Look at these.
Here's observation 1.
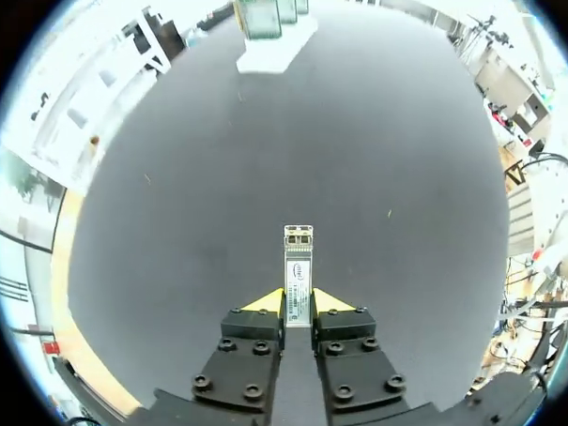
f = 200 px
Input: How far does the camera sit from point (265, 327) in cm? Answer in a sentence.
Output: From the look of it, point (265, 327) is 7.1 centimetres from the camera.
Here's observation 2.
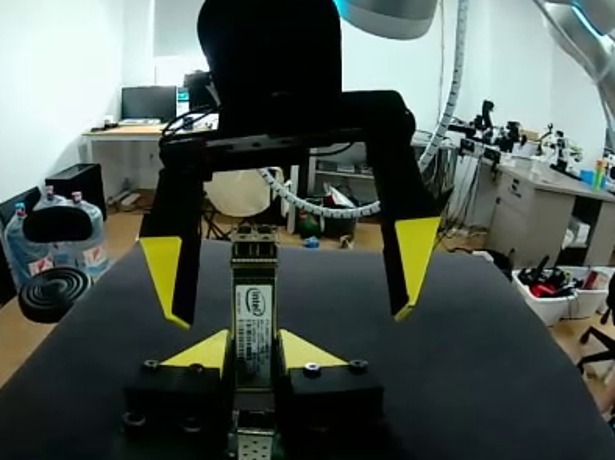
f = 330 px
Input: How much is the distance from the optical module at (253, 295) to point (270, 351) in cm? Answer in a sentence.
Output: The optical module at (253, 295) and point (270, 351) are 2.1 centimetres apart.
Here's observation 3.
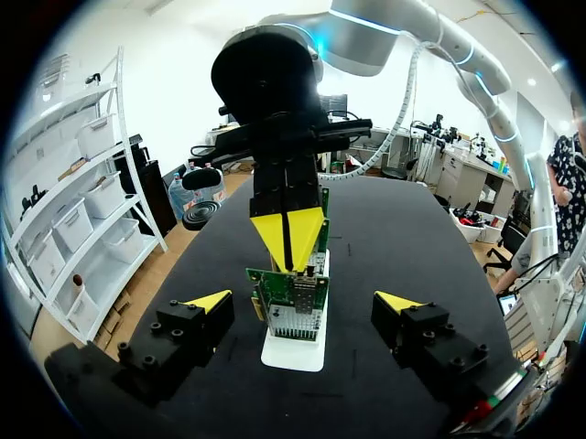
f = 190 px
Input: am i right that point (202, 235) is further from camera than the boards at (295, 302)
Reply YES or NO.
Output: YES
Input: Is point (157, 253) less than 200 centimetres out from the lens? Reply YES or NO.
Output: YES
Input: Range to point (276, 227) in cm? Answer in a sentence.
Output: The camera sees point (276, 227) at a depth of 11.6 centimetres.
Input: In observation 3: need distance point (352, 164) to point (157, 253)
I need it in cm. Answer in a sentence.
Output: From point (352, 164) to point (157, 253) it is 238.5 centimetres.
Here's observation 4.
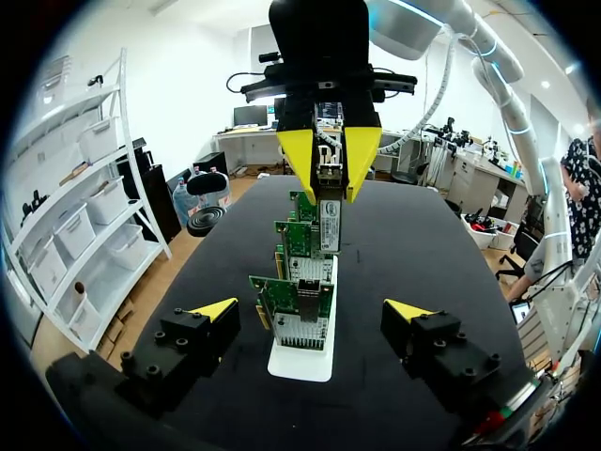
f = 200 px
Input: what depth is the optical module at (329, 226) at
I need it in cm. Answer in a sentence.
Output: Looking through the camera, the optical module at (329, 226) is about 11.3 centimetres away.
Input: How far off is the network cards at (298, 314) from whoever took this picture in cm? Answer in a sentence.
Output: The distance between the camera and the network cards at (298, 314) comes out to 16.0 centimetres.
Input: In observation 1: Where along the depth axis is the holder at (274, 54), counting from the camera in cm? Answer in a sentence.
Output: From where the picture was taken, the holder at (274, 54) is about 24.7 centimetres away.
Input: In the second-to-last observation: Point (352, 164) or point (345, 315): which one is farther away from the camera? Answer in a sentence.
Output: Looking at point (352, 164) and point (345, 315), the one further back is point (352, 164).
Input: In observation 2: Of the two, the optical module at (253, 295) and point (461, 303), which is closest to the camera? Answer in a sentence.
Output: Measured from the camera, the closer of the optical module at (253, 295) and point (461, 303) is the optical module at (253, 295).
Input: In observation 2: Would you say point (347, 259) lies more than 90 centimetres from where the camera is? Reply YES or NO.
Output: NO
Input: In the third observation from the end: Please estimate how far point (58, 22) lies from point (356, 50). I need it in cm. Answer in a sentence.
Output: In the real scene, point (58, 22) and point (356, 50) are separated by 248.1 centimetres, point to point.
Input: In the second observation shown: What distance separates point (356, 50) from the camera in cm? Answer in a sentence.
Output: The distance between the camera and point (356, 50) comes out to 252.3 centimetres.
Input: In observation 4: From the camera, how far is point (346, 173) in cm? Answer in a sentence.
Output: The estimated depth of point (346, 173) from the camera is 9.1 centimetres.
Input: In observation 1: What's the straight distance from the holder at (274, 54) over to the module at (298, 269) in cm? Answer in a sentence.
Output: The real-world distance between the holder at (274, 54) and the module at (298, 269) is approximately 32.5 centimetres.
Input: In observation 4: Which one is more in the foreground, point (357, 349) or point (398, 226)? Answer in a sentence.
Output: Of point (357, 349) and point (398, 226), the lower depth value goes to point (357, 349).
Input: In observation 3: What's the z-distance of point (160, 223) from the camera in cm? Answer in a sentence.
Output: Point (160, 223) appears at a camera distance of 151.5 centimetres.
